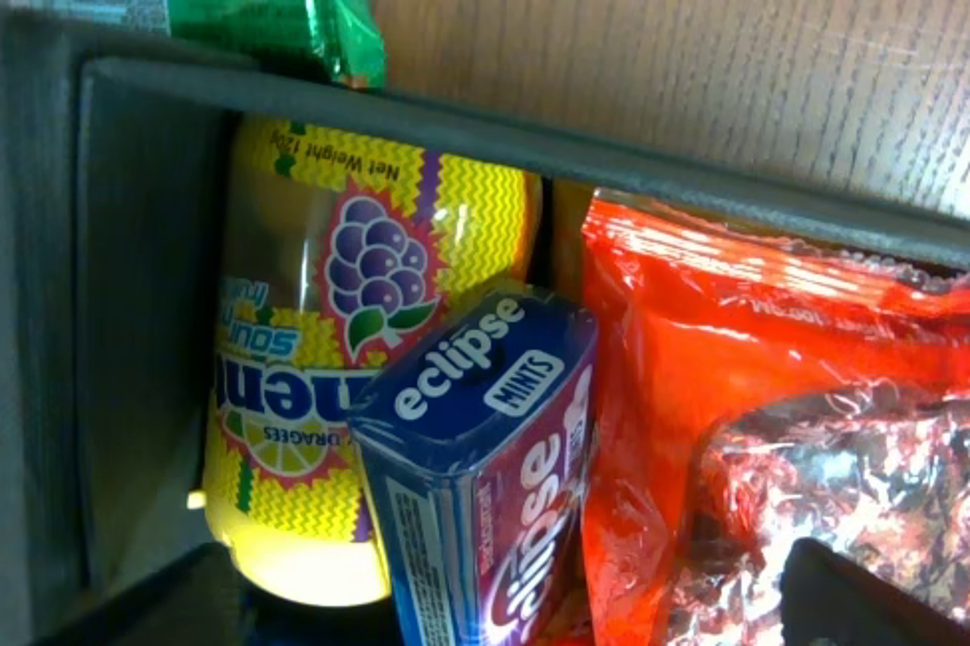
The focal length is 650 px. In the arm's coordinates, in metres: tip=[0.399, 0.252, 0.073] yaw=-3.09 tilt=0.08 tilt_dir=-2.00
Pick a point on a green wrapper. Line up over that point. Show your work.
Green wrapper: pixel (315, 38)
Going straight down, the gripper lands at: (498, 564)
Offset right in the picture ≈ -0.035 m
Offset up in the picture ≈ 0.080 m
Picture right, in the arm's axes = (cos(yaw), sin(yaw)) = (cos(-3.09), sin(-3.09)) = (-0.999, -0.052)
Picture up, in the arm's axes = (-sin(yaw), cos(yaw)) = (0.052, -0.999)
Move = offset right × picture right + offset up × picture up = -0.035 × (-0.999, -0.052) + 0.080 × (0.052, -0.999) = (0.039, -0.078) m
Target = tip + move = (0.399, 0.252) + (0.039, -0.078) = (0.438, 0.174) m
Distance to move = √(0.039² + (-0.078)²) = 0.087 m
Lined up to begin with (within 0.02 m)? 0.087 ≥ 0.02, so no
